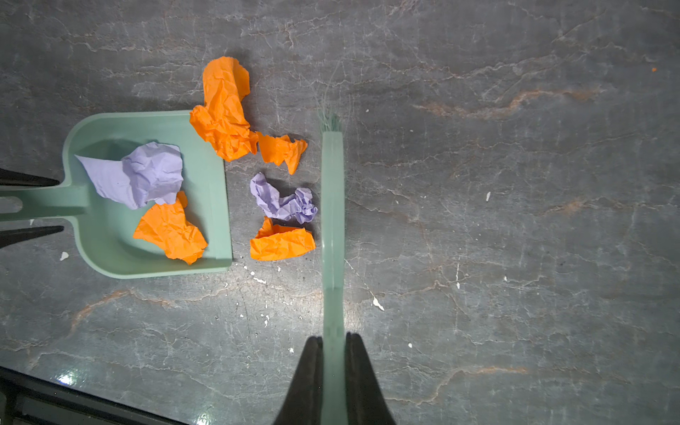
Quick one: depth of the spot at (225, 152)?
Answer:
214 mm
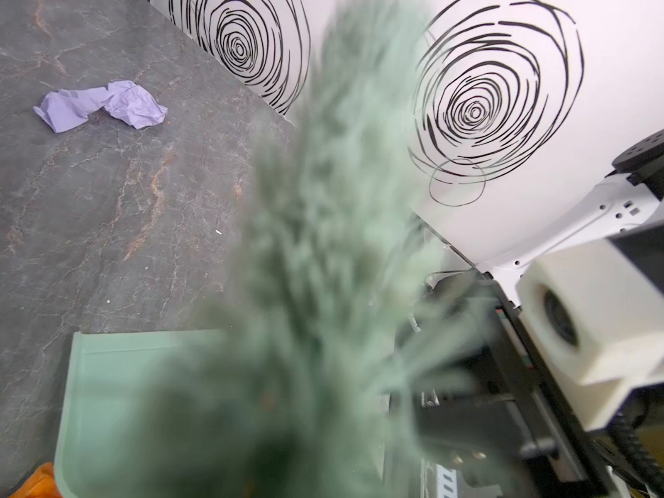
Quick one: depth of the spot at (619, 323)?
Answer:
75 mm
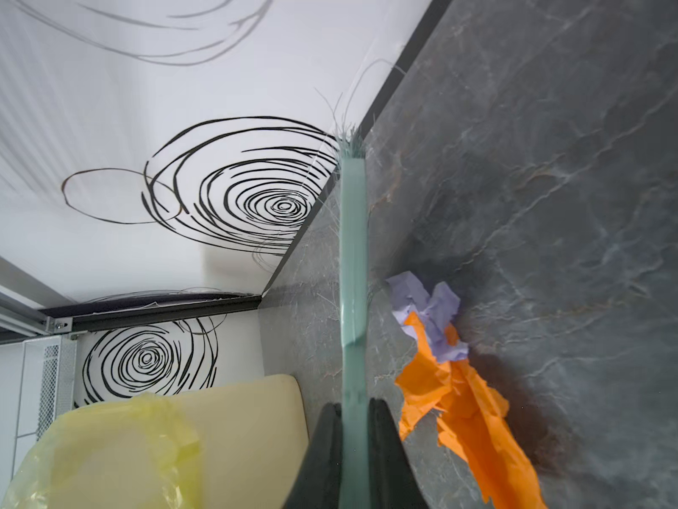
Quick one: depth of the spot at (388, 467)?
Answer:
65 mm
